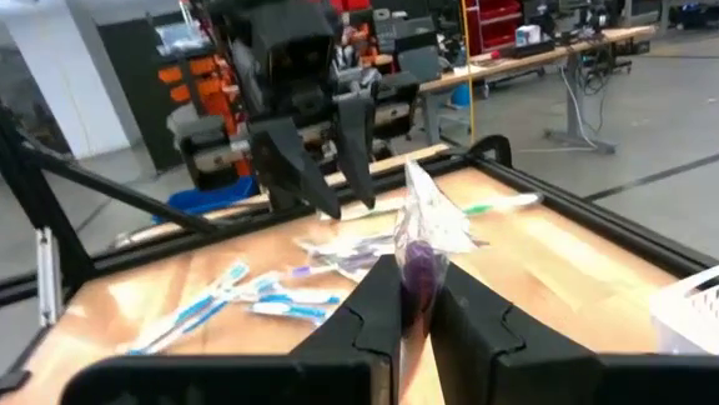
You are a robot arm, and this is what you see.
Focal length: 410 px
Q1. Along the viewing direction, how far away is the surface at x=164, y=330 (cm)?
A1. 48.6

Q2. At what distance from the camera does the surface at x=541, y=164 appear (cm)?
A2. 273.7

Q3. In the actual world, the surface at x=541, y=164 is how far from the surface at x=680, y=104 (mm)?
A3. 1524

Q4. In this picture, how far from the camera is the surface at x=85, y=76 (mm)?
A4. 4613

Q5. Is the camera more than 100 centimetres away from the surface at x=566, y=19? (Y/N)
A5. Y

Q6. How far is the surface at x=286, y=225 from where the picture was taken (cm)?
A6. 70.5

